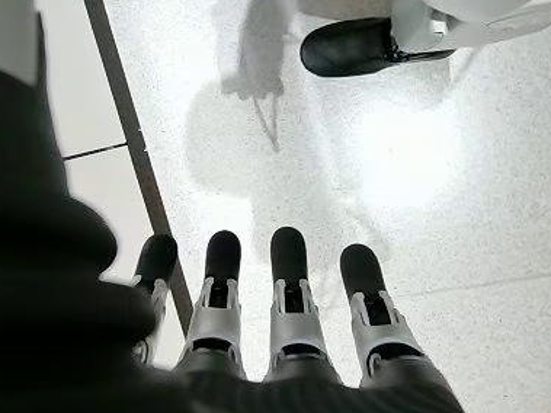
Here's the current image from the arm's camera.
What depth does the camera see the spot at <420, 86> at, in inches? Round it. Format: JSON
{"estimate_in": 22}
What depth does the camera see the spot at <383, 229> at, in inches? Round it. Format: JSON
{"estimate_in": 23}
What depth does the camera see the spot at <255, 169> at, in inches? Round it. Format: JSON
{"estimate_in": 23}
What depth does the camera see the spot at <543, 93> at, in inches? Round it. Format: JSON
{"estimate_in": 22}
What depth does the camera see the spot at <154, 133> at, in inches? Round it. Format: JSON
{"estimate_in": 23}
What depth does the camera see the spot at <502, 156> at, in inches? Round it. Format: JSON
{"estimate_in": 22}
